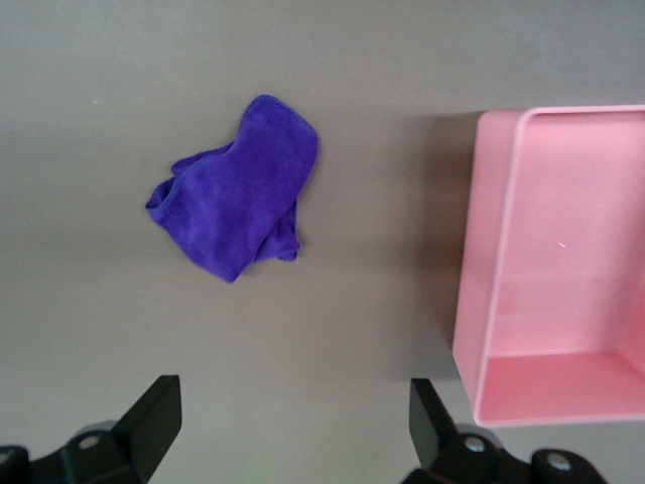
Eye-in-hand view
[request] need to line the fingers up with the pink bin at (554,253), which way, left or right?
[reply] right
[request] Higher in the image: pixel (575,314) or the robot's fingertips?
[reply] pixel (575,314)
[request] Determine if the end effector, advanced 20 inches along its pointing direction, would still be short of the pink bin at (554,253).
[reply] no
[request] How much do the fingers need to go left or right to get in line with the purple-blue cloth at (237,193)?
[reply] left: 2.8 inches
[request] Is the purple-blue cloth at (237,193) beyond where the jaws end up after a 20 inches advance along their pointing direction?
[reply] no
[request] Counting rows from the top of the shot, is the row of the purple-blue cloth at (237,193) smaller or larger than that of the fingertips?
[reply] smaller
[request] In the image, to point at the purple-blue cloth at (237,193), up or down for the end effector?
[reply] up
